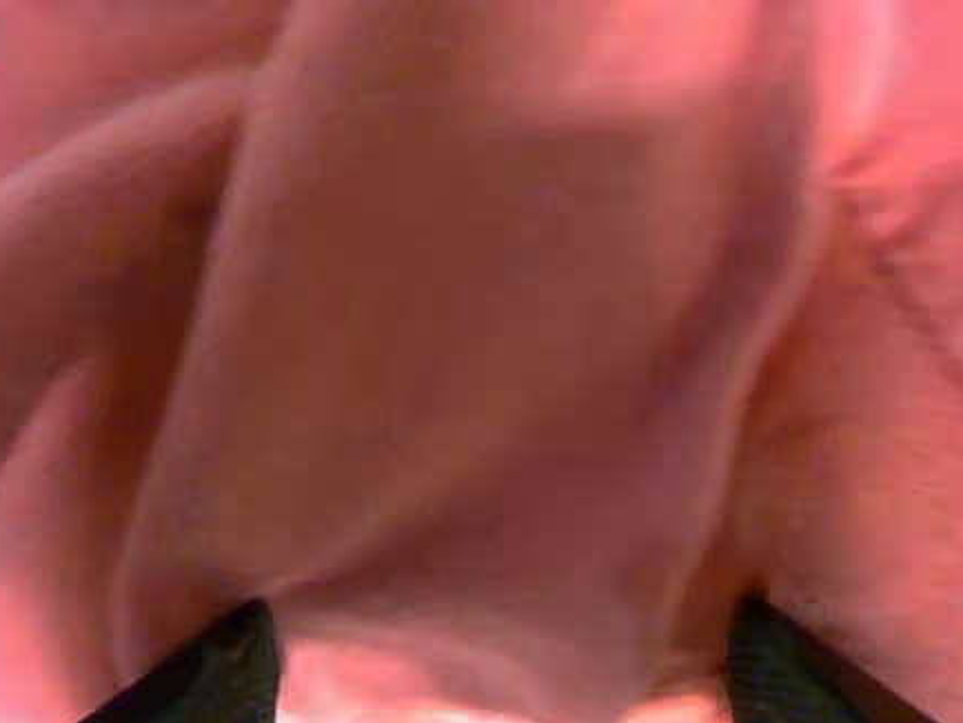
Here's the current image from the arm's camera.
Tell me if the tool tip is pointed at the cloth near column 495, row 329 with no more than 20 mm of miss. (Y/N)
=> N
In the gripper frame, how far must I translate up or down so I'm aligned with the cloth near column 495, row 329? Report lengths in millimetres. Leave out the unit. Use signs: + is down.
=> -38
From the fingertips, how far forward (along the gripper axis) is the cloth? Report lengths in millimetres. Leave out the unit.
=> 22
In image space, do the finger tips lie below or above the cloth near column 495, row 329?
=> below
